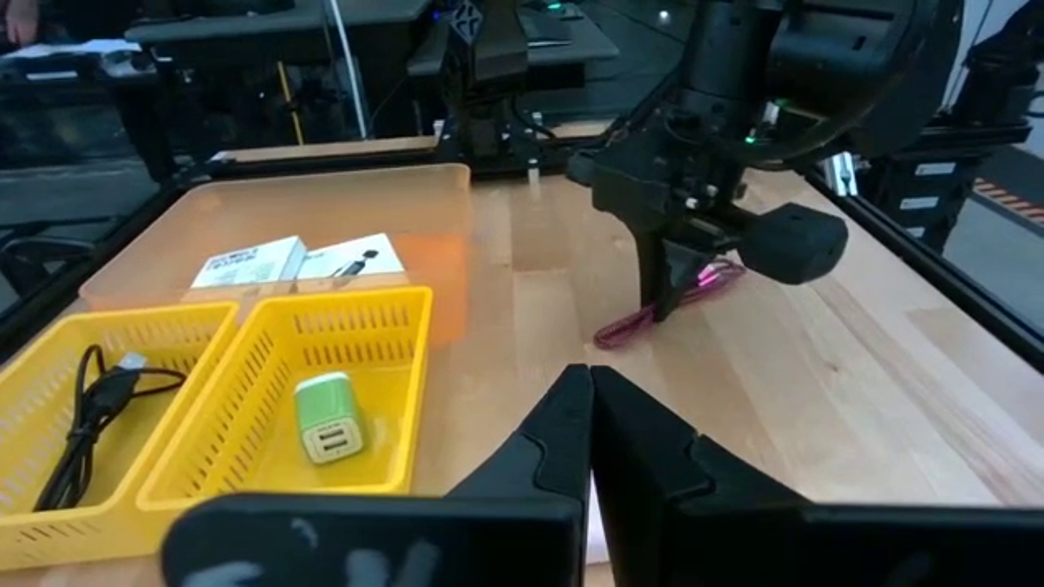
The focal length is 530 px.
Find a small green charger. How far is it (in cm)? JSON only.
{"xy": [323, 393], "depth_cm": 29.0}
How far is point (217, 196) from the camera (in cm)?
48.2
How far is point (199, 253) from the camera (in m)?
0.456
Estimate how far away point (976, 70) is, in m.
0.601
